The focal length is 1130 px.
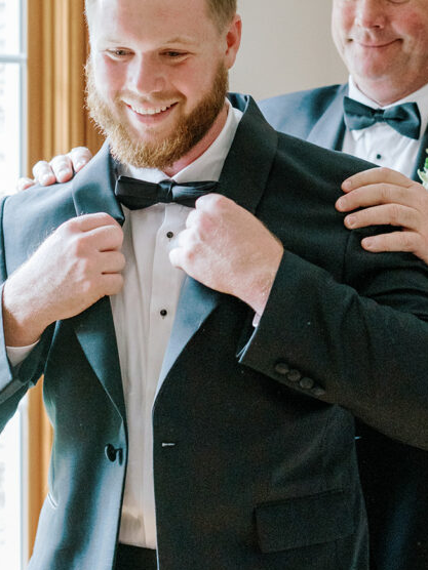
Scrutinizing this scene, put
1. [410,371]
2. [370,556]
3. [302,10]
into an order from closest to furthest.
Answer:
[410,371], [370,556], [302,10]

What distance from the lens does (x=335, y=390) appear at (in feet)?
4.75

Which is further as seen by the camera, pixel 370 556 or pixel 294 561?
pixel 370 556

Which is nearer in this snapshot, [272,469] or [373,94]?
[272,469]

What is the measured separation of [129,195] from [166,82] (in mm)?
168

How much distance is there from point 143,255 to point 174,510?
1.19 ft

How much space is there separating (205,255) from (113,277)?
0.13 metres

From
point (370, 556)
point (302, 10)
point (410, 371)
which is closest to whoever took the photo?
point (410, 371)

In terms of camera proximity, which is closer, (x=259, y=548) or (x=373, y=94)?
(x=259, y=548)

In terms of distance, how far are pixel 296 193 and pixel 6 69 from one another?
1.60 m

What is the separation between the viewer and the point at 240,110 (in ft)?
5.99

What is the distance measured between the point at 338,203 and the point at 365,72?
684 mm

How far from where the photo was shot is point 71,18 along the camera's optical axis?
293 centimetres

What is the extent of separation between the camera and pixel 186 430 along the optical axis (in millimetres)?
1501

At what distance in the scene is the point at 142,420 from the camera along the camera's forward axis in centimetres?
157

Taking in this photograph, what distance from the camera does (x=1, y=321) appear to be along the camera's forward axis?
1.53 meters

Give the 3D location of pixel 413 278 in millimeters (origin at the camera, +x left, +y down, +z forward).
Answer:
(-278, -9, 1574)

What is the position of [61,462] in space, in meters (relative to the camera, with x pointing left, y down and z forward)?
(0.22, 0.25, 1.64)

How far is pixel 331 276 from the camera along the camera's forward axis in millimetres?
1525

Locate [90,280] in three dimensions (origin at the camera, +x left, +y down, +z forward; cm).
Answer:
(16, -1, 148)

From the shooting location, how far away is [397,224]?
1.59 metres

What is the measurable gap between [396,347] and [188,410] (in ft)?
0.94

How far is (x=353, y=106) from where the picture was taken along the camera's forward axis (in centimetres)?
220
